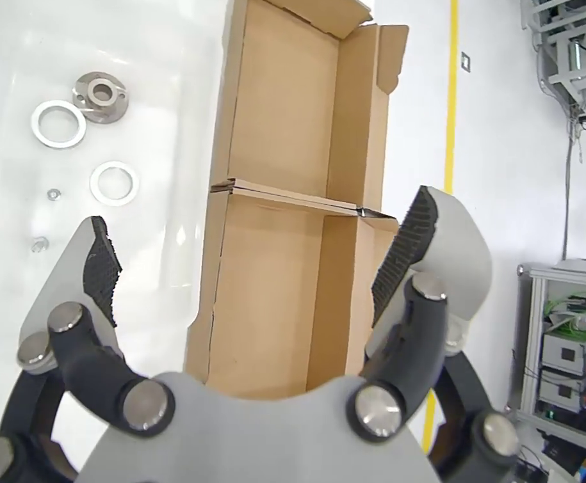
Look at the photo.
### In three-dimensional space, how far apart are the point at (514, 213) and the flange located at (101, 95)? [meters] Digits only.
3.033

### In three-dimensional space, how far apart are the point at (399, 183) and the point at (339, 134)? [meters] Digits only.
1.332

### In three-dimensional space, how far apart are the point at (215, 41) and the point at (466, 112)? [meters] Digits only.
2.229

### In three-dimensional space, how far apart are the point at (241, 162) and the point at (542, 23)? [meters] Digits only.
4.012

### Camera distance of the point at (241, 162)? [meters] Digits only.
0.413

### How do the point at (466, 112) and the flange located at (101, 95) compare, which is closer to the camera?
flange located at (101, 95)

